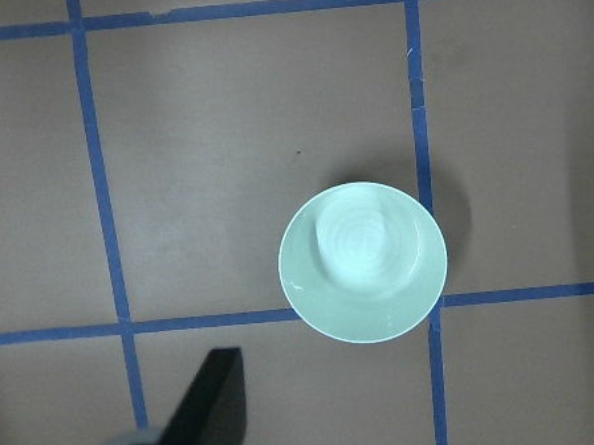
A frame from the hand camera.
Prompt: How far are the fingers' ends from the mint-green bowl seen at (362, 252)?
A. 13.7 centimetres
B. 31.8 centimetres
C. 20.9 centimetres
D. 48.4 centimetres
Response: B

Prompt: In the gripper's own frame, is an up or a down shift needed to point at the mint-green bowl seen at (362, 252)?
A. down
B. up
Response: A

